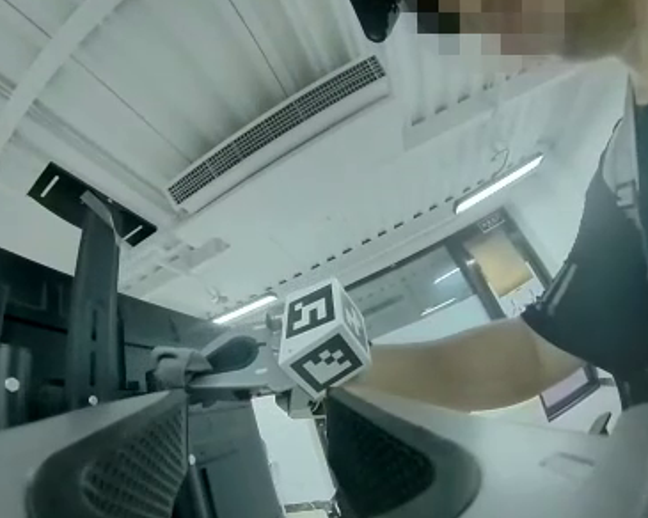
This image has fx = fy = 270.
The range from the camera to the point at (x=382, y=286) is 395 cm.
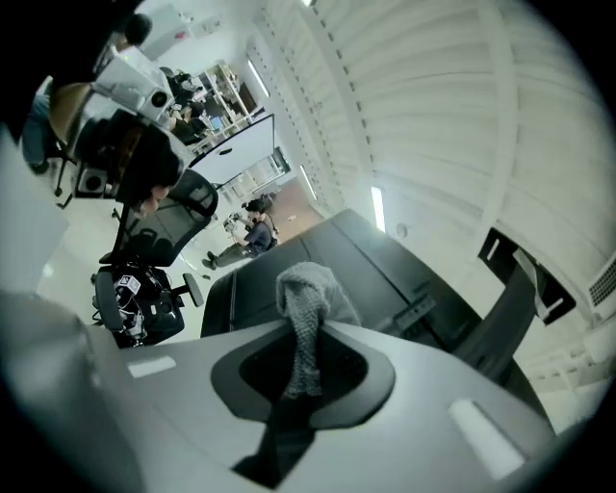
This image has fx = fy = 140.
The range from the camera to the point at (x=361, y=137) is 170 cm.
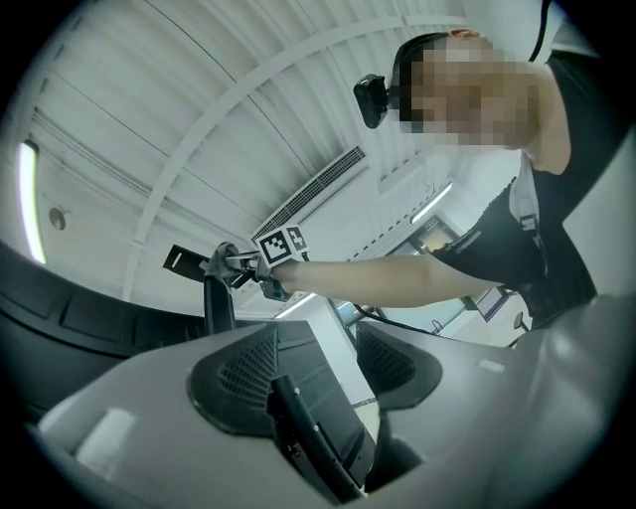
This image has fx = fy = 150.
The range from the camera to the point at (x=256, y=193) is 138 cm.
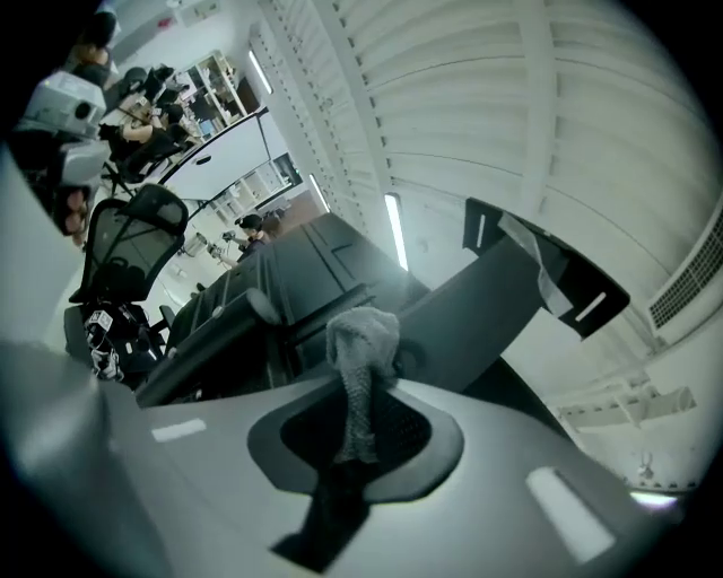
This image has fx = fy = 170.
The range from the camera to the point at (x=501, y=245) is 15 cm.
